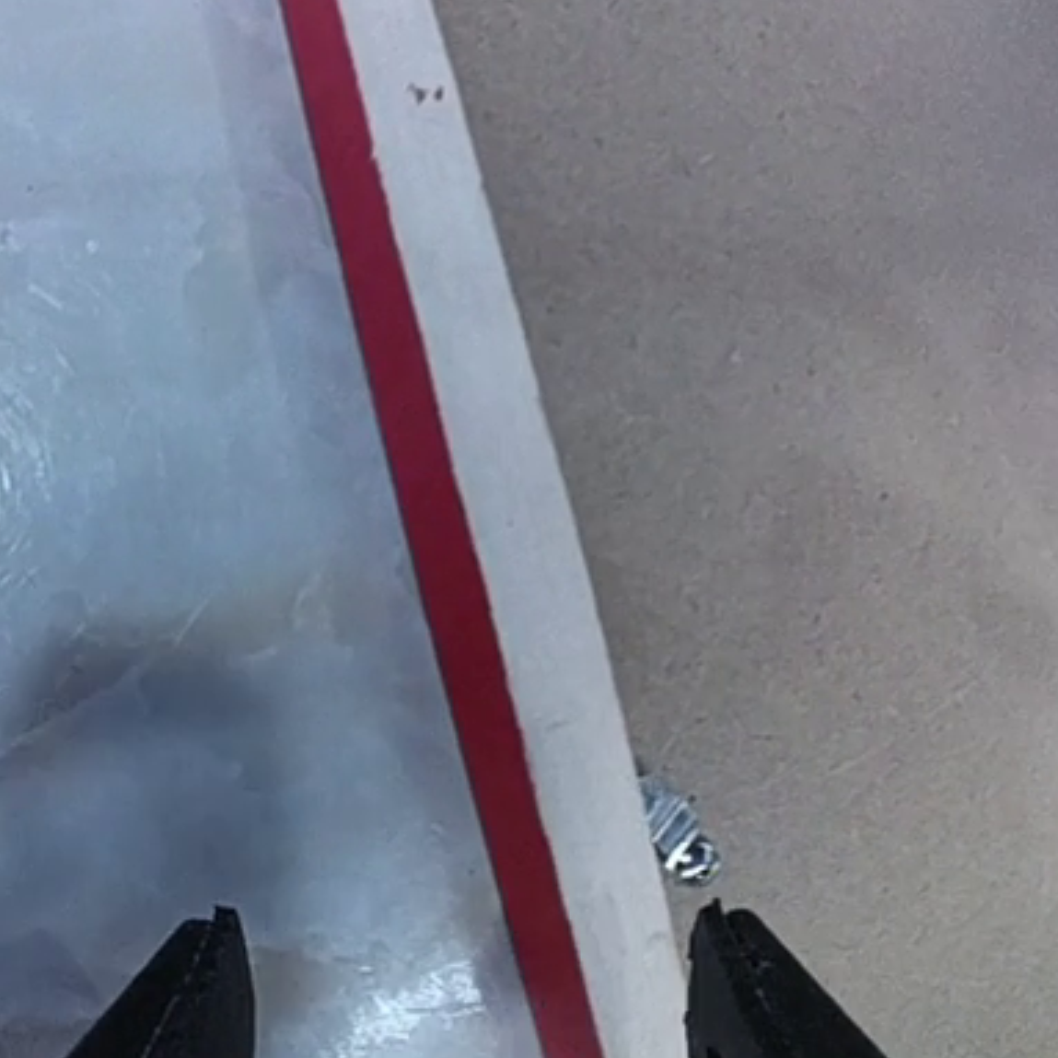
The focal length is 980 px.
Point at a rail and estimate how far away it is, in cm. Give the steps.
Location: (495, 451)
Endpoints: (400, 494), (555, 455)
Size in pixels = √((555 − 400)² + (494 − 455)²) = 160 px
True size ≈ 2.3 cm
Depth = focal length × true size ÷ size in pixels = 980 × 2.3 ÷ 160 = 14.1 cm
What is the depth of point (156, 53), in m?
0.133
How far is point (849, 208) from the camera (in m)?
0.174
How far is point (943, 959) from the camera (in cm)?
16.3
